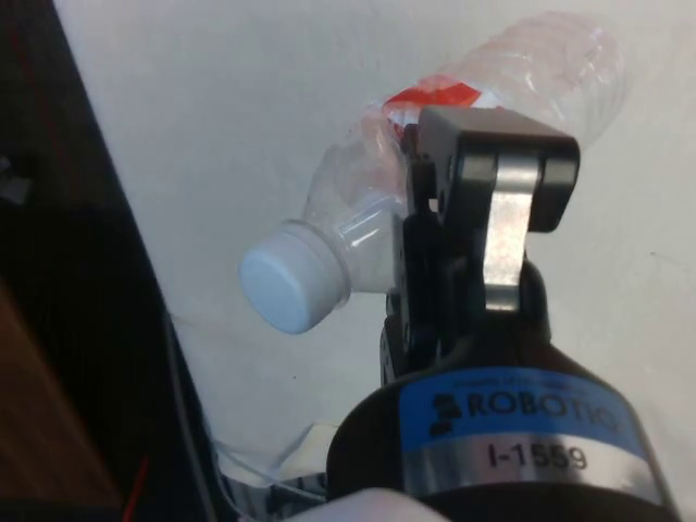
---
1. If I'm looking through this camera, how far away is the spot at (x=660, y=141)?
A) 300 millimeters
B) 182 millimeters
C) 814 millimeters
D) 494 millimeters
D)
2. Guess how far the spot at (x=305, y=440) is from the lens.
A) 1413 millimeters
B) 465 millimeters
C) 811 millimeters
C)
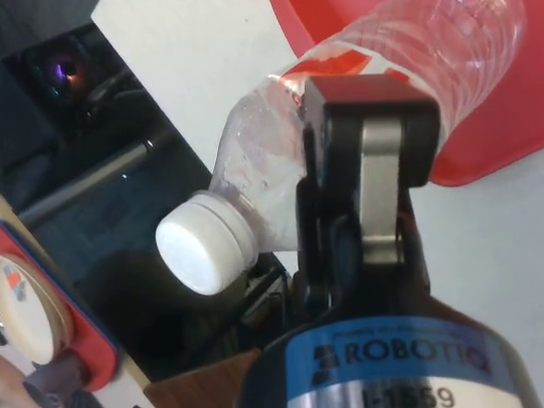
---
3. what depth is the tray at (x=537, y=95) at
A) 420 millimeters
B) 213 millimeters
A)
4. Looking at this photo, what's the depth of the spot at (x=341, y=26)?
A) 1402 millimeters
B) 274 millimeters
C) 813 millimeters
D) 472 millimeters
D)
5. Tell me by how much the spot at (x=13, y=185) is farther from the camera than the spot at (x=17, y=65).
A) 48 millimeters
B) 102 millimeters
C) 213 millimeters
C)
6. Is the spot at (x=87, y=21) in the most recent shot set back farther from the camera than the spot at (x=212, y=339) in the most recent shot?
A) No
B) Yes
B)
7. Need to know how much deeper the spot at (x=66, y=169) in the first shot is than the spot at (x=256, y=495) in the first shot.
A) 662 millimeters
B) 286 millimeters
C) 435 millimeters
A)
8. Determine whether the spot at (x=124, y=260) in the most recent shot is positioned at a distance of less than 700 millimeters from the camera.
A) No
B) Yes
A)
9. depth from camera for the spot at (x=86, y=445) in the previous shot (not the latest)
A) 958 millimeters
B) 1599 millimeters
A)
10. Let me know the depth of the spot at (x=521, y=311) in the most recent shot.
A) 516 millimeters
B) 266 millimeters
A)
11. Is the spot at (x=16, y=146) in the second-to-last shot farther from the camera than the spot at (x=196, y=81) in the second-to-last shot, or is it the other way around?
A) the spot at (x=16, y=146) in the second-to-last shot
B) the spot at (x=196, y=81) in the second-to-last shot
A)
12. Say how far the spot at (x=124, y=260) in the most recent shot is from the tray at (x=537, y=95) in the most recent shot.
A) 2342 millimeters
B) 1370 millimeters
B)
